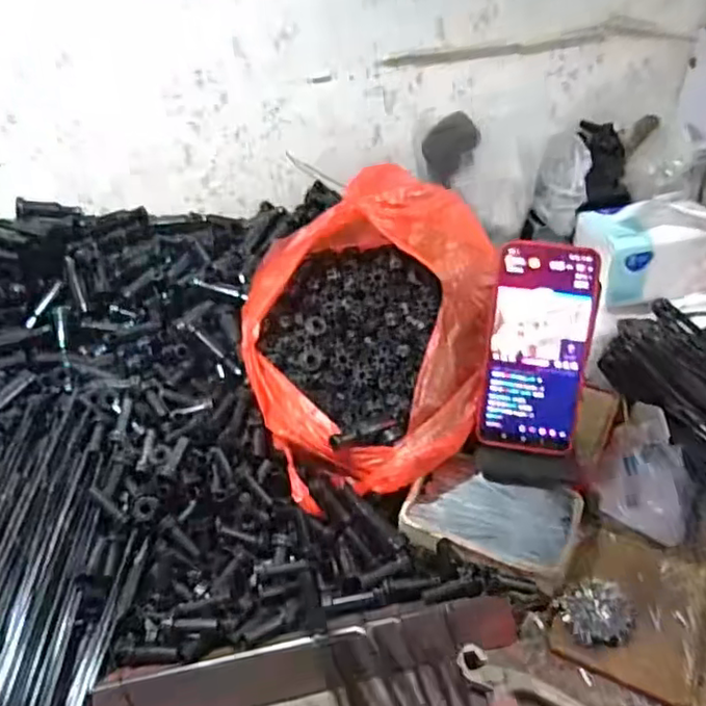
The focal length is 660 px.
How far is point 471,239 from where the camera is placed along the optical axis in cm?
57.1

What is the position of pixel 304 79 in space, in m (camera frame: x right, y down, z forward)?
(-0.054, -0.305, 0.734)

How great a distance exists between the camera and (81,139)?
73.1 centimetres

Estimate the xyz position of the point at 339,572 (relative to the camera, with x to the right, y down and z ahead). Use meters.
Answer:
(-0.010, 0.168, 0.506)

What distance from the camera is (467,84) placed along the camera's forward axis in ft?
2.535

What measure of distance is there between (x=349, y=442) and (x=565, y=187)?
42.3cm

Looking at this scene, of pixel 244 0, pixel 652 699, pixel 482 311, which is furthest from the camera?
pixel 244 0

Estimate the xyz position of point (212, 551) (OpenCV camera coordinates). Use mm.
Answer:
(-108, 153, 513)

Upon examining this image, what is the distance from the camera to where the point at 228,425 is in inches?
22.04

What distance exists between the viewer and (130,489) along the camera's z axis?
1.740 feet

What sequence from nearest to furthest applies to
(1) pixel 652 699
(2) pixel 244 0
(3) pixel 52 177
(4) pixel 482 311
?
1. (1) pixel 652 699
2. (4) pixel 482 311
3. (2) pixel 244 0
4. (3) pixel 52 177

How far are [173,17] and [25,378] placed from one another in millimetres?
389

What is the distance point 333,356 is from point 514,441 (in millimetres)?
172

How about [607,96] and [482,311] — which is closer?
[482,311]

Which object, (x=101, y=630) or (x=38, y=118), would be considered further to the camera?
(x=38, y=118)

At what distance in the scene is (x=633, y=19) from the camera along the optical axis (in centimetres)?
76.7

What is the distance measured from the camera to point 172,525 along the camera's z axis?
52.0 cm

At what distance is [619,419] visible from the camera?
59.5 cm

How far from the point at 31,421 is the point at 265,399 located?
0.701ft

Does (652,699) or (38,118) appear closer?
(652,699)

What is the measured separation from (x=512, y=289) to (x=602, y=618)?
250 mm

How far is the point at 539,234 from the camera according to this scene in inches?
30.33

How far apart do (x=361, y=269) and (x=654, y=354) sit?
0.968 ft
